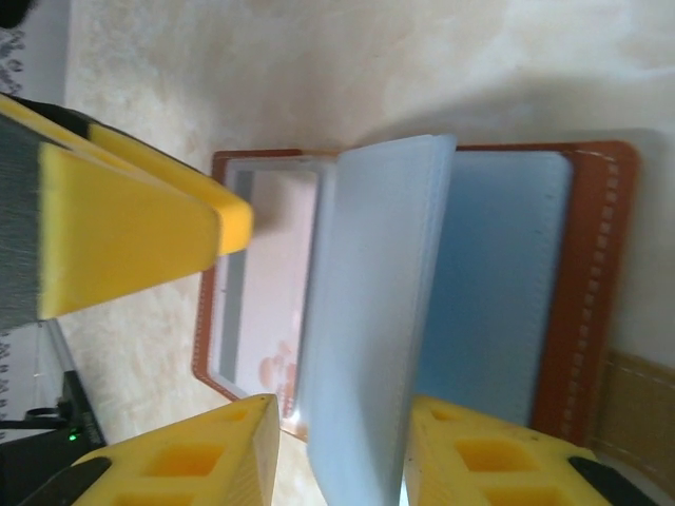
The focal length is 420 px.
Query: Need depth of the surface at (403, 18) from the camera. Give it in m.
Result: Approx. 0.122 meters
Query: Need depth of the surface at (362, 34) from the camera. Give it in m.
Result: Approx. 0.134 meters
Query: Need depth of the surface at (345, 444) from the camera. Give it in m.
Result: Approx. 0.103 meters
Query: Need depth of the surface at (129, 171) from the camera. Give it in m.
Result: Approx. 0.094 meters
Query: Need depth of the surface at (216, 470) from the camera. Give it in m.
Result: Approx. 0.061 meters
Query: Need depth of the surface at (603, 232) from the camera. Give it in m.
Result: Approx. 0.079 meters
